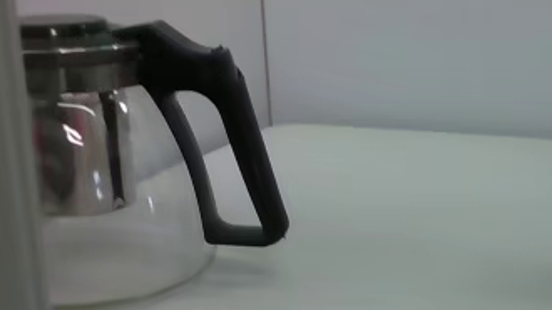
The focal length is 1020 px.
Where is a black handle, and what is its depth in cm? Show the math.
Location: (174, 66)
Endpoints: (164, 23), (264, 246)
Size in the image = √((264 - 164)² + (246 - 23)²) = 244 px
Actual size ≈ 10.9 cm
Depth = focal length × actual size / size in the image = 1020 × 10.9 / 244 = 45.6 cm
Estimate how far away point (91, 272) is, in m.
0.486
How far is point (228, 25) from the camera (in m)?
0.784
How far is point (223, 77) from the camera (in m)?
0.450
